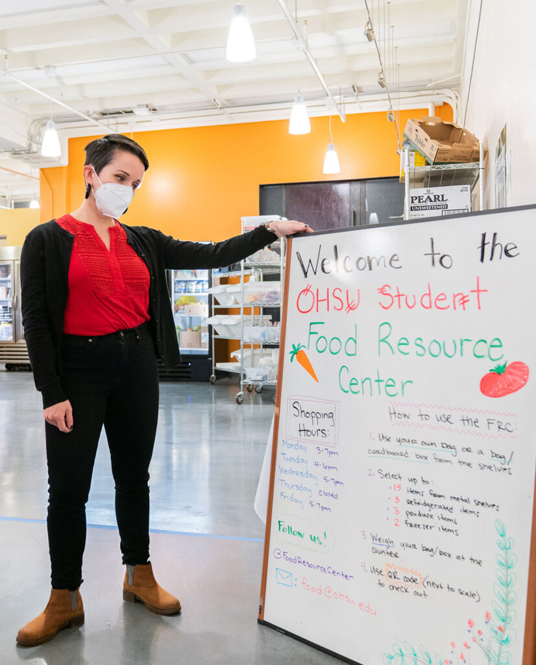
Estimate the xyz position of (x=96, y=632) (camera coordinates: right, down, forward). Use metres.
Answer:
(-0.56, 0.99, 1.93)

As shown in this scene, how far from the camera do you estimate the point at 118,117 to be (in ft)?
29.8

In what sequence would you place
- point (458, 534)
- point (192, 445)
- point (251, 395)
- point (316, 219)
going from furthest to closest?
point (316, 219)
point (251, 395)
point (192, 445)
point (458, 534)

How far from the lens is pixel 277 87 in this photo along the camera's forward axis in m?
8.27

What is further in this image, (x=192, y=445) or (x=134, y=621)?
(x=192, y=445)

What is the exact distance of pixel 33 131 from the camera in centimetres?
927

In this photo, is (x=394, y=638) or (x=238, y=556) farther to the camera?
(x=238, y=556)

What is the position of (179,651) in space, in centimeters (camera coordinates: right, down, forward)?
(-28, 99, 183)

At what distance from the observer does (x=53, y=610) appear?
74.7 inches

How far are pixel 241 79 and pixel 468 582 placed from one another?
7.56 meters

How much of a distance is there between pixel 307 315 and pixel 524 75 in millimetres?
1300

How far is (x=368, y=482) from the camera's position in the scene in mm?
1656

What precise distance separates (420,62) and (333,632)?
735cm

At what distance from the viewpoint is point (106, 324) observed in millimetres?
1899

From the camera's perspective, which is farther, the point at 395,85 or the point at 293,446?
the point at 395,85

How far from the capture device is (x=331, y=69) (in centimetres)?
761

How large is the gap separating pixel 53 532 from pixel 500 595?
52.5 inches

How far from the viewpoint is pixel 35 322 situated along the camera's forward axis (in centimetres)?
180

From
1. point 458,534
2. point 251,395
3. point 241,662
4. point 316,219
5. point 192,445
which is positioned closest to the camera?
point 458,534

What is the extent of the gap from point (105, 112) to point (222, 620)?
8.46 meters

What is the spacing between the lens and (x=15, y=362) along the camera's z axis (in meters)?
10.8

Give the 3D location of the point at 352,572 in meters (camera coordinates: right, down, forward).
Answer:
(0.24, 0.69, 1.68)

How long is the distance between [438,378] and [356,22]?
235 inches
